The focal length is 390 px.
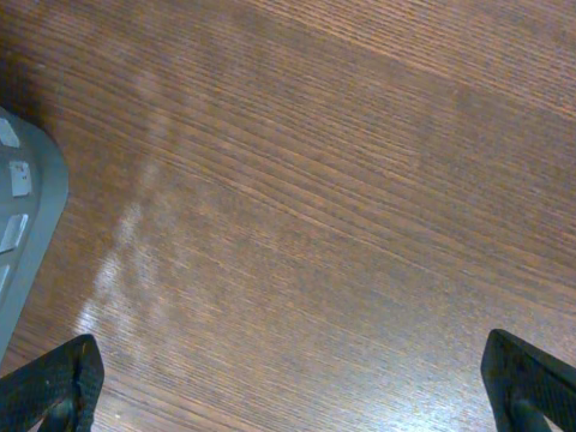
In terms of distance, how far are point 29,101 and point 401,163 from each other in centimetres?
23.7

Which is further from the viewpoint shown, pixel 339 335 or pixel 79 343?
pixel 339 335

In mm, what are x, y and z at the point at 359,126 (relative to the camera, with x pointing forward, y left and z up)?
(224, -41, 51)

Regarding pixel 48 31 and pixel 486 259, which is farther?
pixel 48 31

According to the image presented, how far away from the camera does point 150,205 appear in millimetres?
247

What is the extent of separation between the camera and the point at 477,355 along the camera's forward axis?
228 millimetres

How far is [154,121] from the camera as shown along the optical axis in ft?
0.791

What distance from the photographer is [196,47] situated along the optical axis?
9.15 inches

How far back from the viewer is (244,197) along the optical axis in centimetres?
23.8

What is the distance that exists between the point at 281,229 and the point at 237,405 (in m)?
0.120

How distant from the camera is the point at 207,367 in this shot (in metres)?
0.254

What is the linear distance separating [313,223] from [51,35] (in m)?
0.202

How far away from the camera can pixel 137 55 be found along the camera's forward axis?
23.8cm

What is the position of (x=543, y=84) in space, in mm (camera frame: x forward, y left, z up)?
(208, -139, 71)

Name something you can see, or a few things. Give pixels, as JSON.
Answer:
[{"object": "grey mesh basket", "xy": [36, 168]}]

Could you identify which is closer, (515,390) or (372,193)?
(515,390)

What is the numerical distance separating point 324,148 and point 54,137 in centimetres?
17.3

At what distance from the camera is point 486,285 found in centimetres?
22.3
